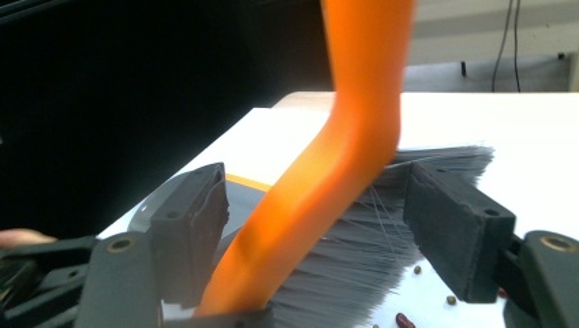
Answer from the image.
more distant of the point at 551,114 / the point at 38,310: The point at 551,114.
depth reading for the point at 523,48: 111.0 cm.
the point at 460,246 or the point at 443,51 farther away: The point at 443,51.
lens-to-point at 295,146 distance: 41.1 cm.
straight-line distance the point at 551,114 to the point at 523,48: 106.9 cm.
